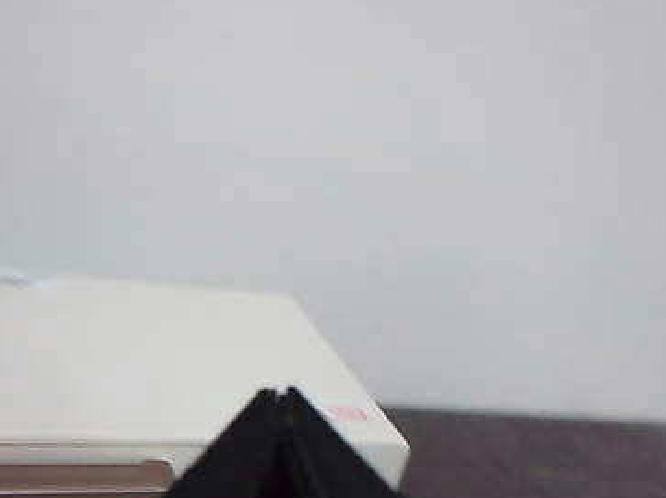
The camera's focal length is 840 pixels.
Query: From this vantage point, how far off is the point at 34,334? Round it.
Result: The point at 34,334 lies at roughly 20 inches from the camera.
Query: Give the 3D distance separating the door handle at pixel 26,480 and the oven at pixel 41,375. Round it.
Result: The distance separating the door handle at pixel 26,480 and the oven at pixel 41,375 is roughly 3 inches.
Query: How far from the camera would you say the oven at pixel 41,375 is? Round it.
Result: The distance between the lens and the oven at pixel 41,375 is 18 inches.
